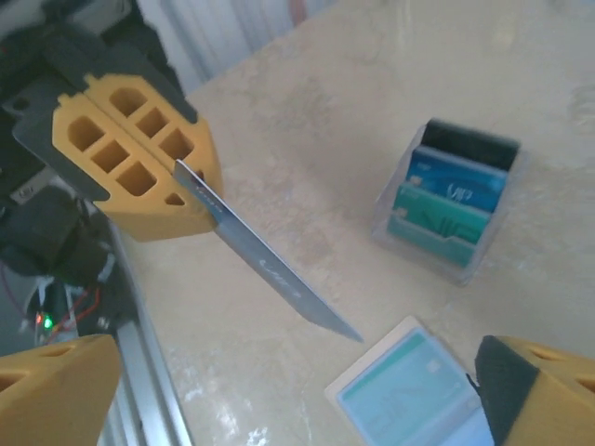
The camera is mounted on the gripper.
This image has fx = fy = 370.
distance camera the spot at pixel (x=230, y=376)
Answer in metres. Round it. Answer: 0.36 metres.
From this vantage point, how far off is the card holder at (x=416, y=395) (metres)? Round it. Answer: 0.30 metres.
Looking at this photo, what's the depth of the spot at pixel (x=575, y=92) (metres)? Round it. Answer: 0.43 metres.
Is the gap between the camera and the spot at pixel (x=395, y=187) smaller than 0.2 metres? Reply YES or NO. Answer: NO.
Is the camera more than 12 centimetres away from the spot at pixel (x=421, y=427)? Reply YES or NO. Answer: YES.
